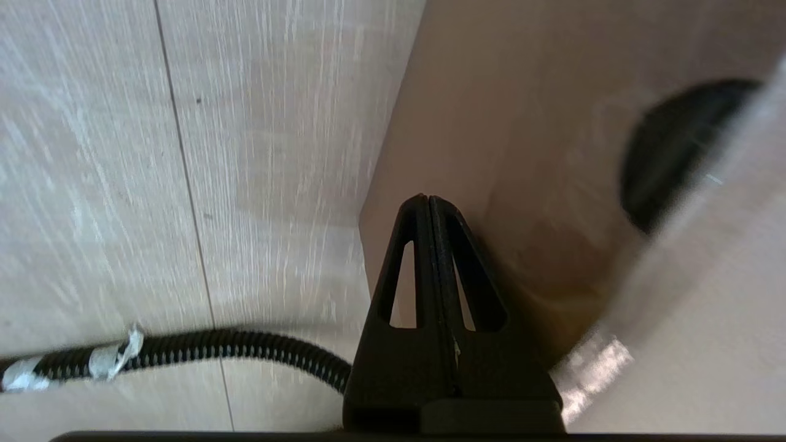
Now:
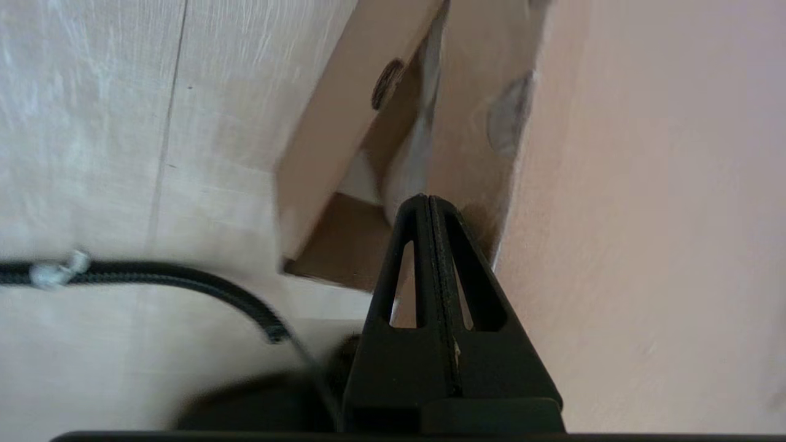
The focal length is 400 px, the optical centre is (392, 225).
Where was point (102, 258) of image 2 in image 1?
[157, 334]
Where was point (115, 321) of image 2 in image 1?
[200, 387]
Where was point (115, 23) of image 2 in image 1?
[52, 17]
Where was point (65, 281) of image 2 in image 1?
[121, 368]
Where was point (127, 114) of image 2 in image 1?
[124, 159]
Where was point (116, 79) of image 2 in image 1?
[90, 111]
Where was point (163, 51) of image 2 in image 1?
[139, 49]
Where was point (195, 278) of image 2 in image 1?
[273, 346]
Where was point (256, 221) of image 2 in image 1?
[338, 264]
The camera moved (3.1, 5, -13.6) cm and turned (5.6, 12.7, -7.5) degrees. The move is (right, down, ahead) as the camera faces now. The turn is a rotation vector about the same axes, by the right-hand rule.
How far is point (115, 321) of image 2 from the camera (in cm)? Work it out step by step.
Match in image 1: (200, 387)
Lens distortion: small
With the camera's turn undone = (200, 387) rotated by (-5.6, -12.7, 7.5) degrees = (34, 426)
Shift in y = 426 - 321 = 105 px
Pixels from centre = 426 - 225 = 201 px
Depth = (focal length * move down - pixels from centre * move ahead) / shift = (400 * 5 - 201 * (-13.6)) / 105 = (2000 - (-2733.6)) / 105 = 4733.6 / 105 = 45.1 cm
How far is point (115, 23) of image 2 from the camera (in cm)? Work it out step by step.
Match in image 1: (52, 17)
Lens distortion: small
With the camera's turn undone = (52, 17) rotated by (-5.6, -12.7, 7.5) degrees = (-73, -34)
Shift in x = -73 - 115 = -188 px
Pixels from centre = -73 - 392 = -465 px
Depth = (focal length * move right - pixels from centre * move ahead) / shift = (400 * 3.1 - (-465) * (-13.6)) / (-188) = (1240 - 6324) / (-188) = -5084 / (-188) = 27.0 cm
